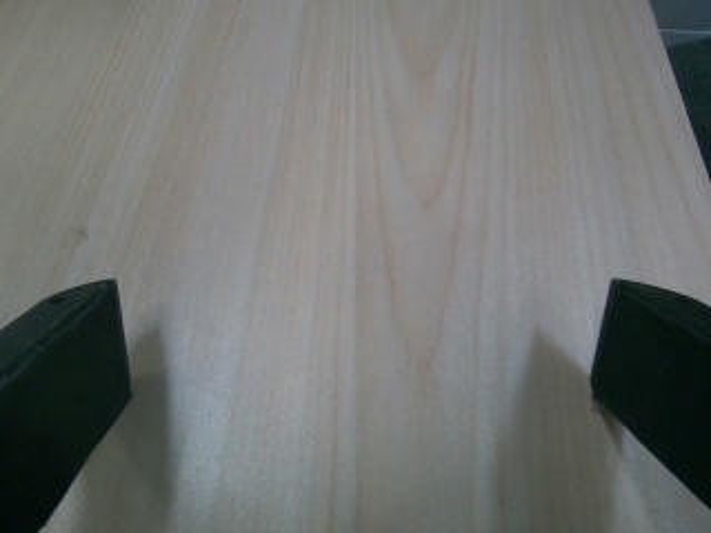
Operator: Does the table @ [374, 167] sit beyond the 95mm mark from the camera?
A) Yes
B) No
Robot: A) Yes
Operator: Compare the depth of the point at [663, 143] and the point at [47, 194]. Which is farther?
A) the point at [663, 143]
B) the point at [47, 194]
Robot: A) the point at [663, 143]
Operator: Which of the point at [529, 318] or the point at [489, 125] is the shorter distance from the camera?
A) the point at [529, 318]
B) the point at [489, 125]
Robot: A) the point at [529, 318]
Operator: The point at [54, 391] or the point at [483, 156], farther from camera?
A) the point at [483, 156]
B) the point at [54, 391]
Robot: A) the point at [483, 156]
